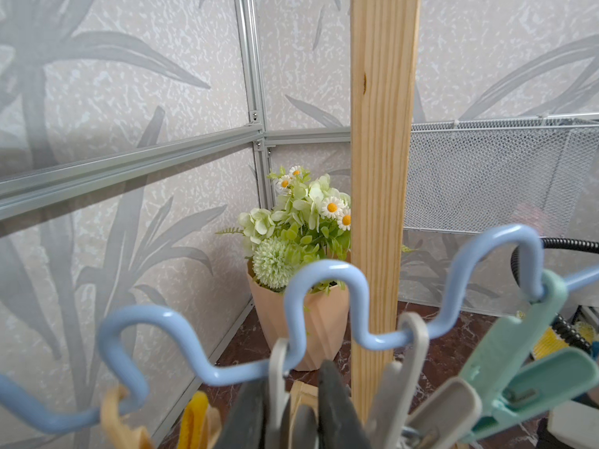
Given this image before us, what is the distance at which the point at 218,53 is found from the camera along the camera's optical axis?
530 mm

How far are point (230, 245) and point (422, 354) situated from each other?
0.57 meters

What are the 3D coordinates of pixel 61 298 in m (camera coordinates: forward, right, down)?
(0.301, -0.279, 0.082)

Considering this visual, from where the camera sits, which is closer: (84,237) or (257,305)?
(84,237)

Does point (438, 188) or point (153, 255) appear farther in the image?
point (438, 188)

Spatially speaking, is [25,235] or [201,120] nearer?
[25,235]

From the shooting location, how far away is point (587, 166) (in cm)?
46.8

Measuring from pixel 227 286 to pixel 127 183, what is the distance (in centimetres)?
32.0

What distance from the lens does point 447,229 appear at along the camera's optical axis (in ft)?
2.00

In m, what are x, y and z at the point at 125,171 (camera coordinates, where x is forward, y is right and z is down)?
(0.321, -0.216, -0.061)

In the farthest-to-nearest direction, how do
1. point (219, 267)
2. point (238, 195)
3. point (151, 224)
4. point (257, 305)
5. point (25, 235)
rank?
point (238, 195) → point (219, 267) → point (257, 305) → point (151, 224) → point (25, 235)

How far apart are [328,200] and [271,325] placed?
246 mm

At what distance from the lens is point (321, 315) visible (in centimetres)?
41.6

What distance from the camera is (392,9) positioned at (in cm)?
18.3

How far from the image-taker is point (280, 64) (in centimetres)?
60.9

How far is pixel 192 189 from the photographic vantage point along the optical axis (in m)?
0.49

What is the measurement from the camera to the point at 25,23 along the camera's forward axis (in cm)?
25.6

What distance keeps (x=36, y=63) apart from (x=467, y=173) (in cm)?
68.8

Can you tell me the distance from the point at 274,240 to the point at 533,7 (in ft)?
1.84

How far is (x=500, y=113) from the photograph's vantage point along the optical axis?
513 mm

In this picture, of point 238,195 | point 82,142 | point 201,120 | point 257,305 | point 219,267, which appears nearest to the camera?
point 82,142

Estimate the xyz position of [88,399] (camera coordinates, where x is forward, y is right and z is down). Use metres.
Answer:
(0.335, -0.275, 0.214)

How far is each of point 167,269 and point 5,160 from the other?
9.70 inches
